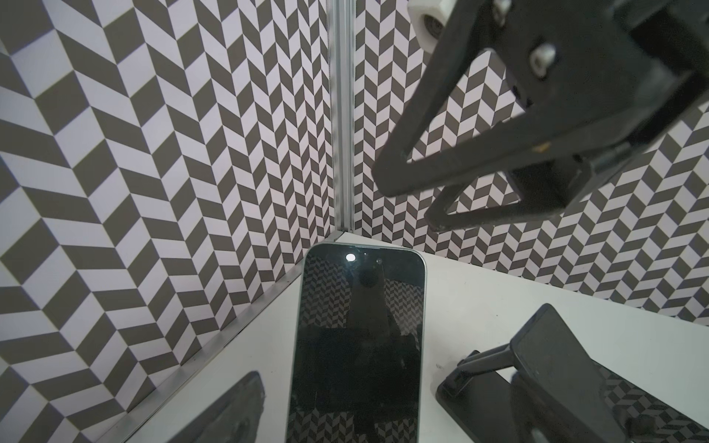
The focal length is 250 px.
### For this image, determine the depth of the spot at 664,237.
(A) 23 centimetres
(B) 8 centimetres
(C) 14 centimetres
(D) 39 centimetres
(D)

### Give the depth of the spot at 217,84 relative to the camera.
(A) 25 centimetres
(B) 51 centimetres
(A)

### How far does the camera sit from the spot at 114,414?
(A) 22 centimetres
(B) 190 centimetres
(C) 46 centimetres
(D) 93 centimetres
(A)

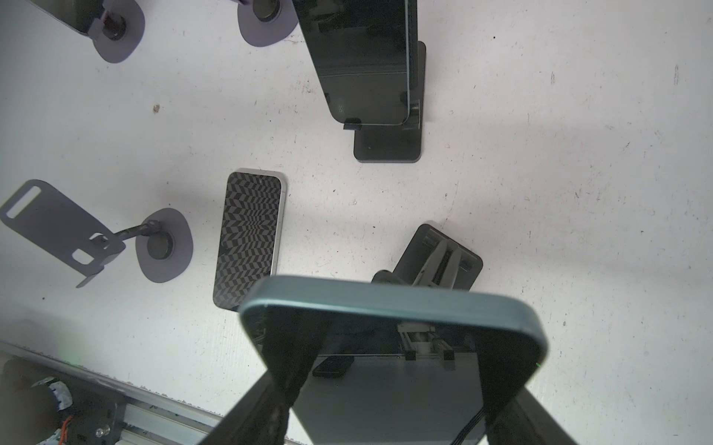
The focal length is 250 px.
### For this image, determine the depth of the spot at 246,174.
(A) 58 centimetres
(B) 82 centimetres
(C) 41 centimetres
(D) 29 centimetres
(D)

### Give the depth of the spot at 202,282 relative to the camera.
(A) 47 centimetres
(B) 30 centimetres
(B)

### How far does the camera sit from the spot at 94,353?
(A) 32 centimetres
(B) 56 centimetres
(A)

